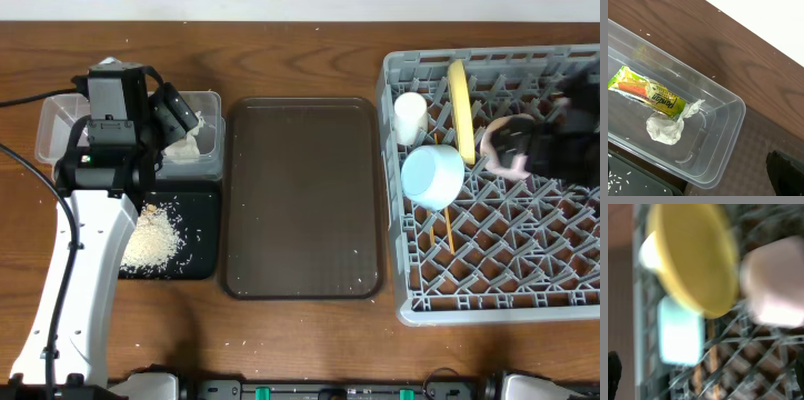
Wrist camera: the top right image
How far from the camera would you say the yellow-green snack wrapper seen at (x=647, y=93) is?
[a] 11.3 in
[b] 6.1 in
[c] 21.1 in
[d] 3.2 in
[a]
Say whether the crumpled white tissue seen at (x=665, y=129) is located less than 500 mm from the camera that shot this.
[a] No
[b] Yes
[b]
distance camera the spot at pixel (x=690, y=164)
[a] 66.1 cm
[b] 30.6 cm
[b]
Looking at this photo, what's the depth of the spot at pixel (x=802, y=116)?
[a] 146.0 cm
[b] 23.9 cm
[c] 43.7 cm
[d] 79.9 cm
[c]
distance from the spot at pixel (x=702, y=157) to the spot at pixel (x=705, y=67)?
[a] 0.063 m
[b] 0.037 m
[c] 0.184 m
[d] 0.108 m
[c]
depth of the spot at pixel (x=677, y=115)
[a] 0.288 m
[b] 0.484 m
[a]
